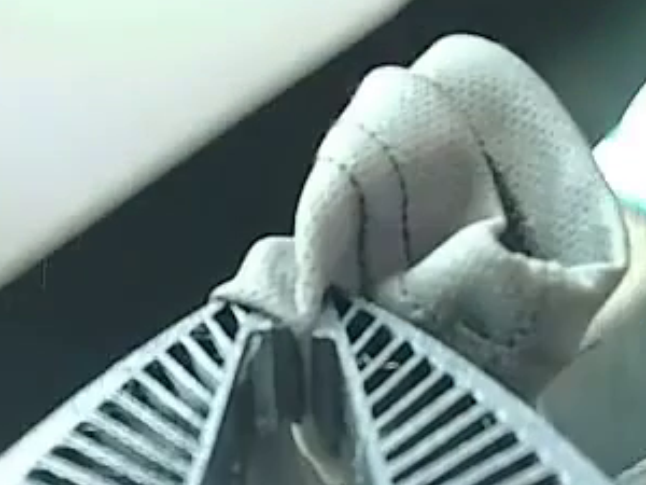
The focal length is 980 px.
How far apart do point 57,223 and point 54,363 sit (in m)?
0.087

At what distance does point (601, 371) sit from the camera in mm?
431

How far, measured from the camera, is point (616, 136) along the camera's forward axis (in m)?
0.490

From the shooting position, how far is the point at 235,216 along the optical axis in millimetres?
537

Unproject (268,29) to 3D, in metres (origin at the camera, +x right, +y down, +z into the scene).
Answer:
(-0.032, -0.124, 0.561)

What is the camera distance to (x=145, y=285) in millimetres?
528

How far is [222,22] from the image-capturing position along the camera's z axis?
54.3 centimetres

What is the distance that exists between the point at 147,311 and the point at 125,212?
0.072 meters

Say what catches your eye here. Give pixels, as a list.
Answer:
- grey shirt (461, 210)

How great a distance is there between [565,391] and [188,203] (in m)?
0.234

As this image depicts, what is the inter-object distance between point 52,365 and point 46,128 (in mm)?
123

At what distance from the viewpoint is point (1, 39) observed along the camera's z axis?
48.1 cm

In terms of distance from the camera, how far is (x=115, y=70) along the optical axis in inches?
20.65

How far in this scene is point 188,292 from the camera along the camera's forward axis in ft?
1.699

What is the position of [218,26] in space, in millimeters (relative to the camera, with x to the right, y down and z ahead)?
(-59, -121, 543)
